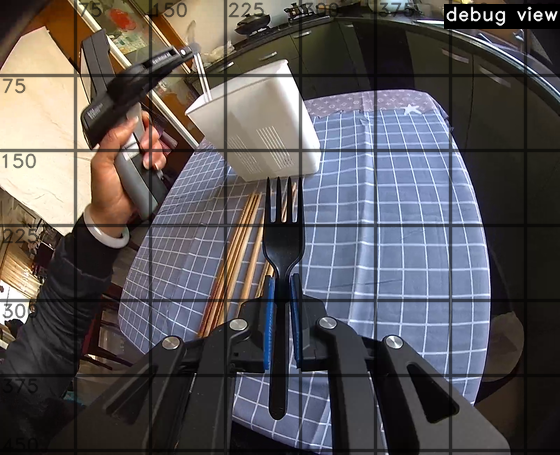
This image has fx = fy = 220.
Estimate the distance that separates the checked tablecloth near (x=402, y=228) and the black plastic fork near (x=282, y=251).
Somewhere around 6.1 inches.
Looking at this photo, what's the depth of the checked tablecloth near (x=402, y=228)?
It's about 8.1 inches away.
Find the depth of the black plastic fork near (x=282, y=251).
4.9 inches, roughly.
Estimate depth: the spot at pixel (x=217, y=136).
About 10.4 inches.
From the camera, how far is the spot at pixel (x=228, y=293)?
Close to 10.0 inches.
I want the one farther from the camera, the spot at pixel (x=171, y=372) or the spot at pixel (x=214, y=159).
the spot at pixel (x=214, y=159)
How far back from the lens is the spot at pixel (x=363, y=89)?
57.9 inches, roughly.
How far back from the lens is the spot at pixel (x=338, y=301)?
That's 7.8 inches.
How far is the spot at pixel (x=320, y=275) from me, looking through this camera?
8.7 inches.
